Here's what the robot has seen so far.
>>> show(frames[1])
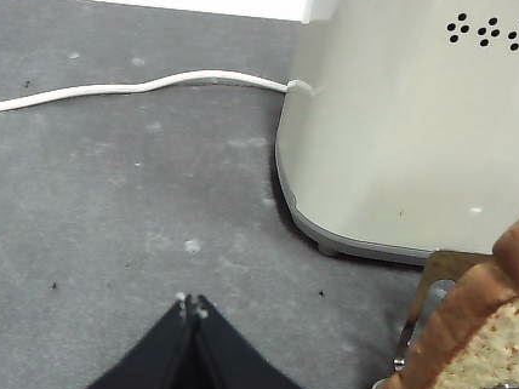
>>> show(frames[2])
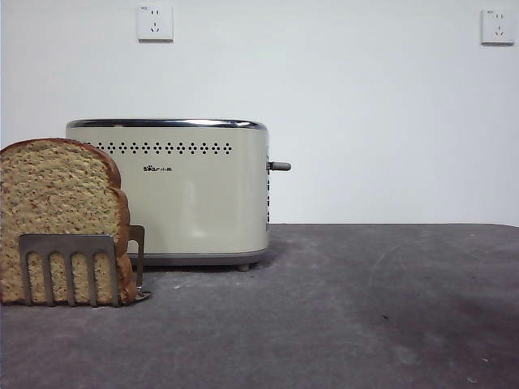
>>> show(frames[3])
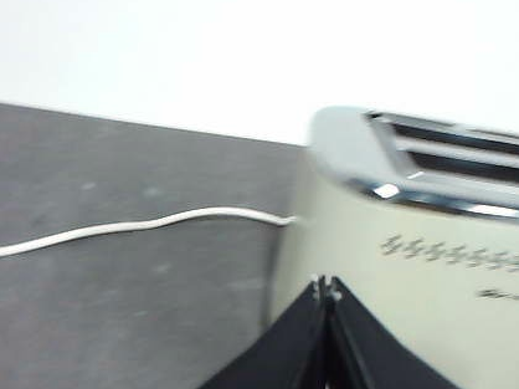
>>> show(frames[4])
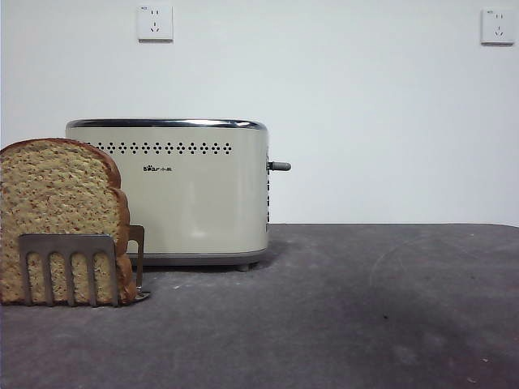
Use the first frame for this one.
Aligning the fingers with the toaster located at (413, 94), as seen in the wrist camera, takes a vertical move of 1 in up.
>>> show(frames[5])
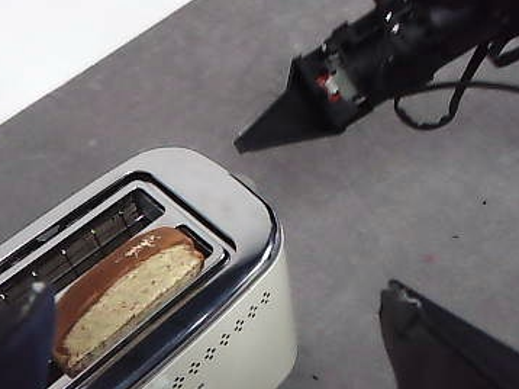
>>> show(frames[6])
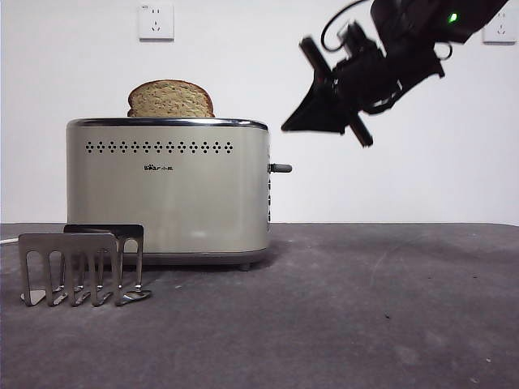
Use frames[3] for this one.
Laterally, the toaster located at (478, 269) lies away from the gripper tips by 4 in right.
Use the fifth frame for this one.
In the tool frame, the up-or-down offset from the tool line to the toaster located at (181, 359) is 7 in down.
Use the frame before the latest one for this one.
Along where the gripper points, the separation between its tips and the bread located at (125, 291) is 9 in.
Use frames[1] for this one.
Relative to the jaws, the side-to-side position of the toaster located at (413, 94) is 4 in right.
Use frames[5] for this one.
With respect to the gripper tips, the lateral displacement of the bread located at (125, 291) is 2 in left.
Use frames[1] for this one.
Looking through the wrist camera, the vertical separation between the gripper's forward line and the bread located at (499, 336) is 1 in down.
